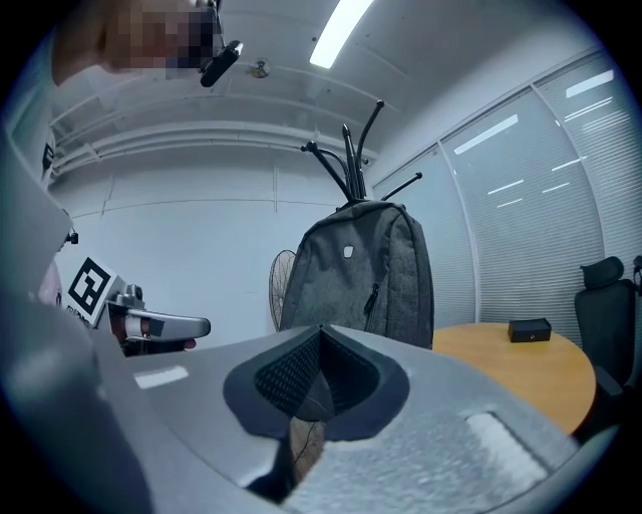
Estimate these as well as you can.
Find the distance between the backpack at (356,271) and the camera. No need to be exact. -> approximately 0.26 m
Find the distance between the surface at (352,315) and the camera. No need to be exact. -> approximately 0.24 m
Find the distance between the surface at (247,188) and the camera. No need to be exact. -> approximately 1.60 m
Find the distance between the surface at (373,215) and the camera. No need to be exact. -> approximately 0.26 m
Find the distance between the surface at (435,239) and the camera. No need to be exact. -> approximately 1.23 m
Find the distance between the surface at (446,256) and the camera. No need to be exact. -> approximately 1.14 m
